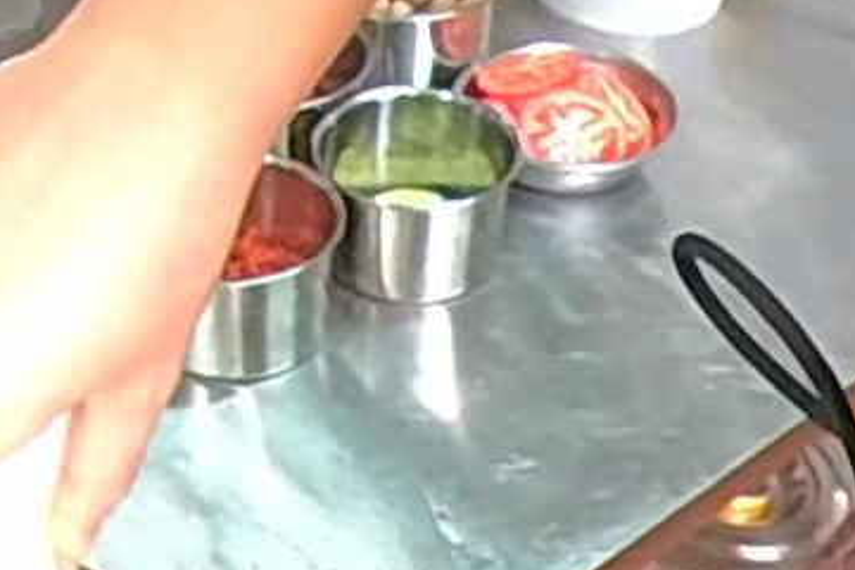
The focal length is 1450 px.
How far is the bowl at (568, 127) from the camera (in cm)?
107.5
